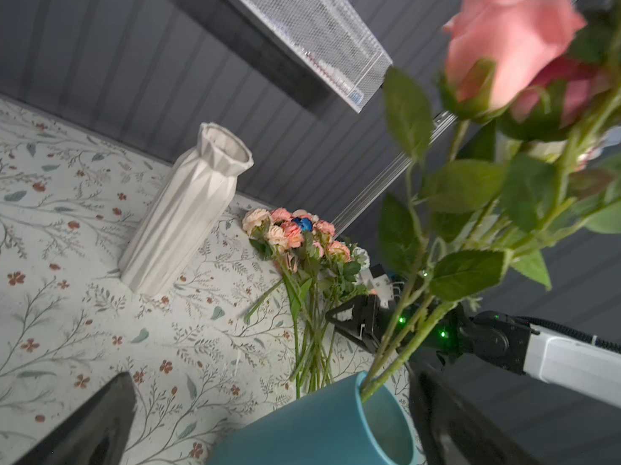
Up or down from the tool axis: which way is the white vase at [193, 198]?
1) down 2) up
1
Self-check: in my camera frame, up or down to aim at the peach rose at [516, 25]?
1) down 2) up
2
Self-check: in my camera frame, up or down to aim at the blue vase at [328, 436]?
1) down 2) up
1
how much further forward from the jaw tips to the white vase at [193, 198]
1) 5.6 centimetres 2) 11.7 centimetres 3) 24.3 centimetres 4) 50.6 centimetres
3
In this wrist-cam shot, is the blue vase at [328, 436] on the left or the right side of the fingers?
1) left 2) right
2
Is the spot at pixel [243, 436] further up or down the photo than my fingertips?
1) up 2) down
2
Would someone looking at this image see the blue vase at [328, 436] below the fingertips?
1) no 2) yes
2
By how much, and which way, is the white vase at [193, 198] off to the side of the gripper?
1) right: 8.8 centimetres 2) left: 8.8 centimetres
2
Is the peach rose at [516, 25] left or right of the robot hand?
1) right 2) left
1
